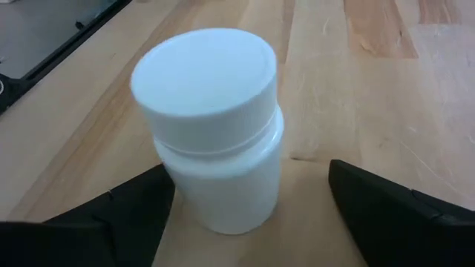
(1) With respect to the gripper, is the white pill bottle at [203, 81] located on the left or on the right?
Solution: left
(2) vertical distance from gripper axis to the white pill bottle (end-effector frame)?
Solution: up: 4.7 cm
